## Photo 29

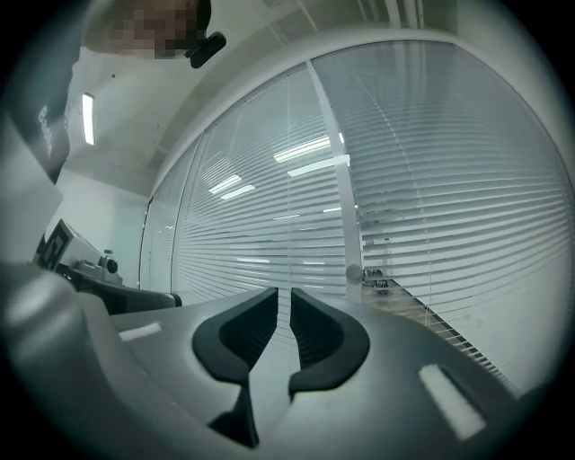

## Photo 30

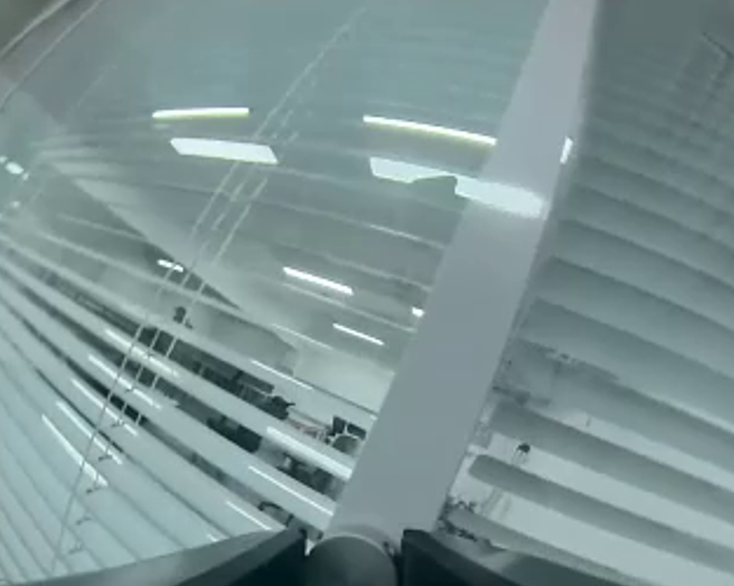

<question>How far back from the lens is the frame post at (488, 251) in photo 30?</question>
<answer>129 millimetres</answer>
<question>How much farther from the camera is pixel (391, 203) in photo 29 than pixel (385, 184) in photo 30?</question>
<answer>60 millimetres</answer>
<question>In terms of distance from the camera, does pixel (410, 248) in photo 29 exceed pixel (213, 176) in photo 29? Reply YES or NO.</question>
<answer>NO</answer>
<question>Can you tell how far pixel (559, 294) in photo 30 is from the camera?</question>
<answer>133 millimetres</answer>
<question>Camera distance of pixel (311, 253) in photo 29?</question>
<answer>343 millimetres</answer>
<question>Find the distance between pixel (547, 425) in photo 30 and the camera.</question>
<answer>113 millimetres</answer>
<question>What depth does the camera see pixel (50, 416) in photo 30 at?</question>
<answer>187 millimetres</answer>
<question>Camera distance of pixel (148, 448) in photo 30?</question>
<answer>160 millimetres</answer>
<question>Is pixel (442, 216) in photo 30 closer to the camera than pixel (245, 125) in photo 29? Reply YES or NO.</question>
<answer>YES</answer>
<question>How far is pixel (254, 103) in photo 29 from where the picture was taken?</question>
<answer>646 millimetres</answer>
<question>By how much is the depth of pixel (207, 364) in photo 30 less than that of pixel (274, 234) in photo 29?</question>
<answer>238 millimetres</answer>
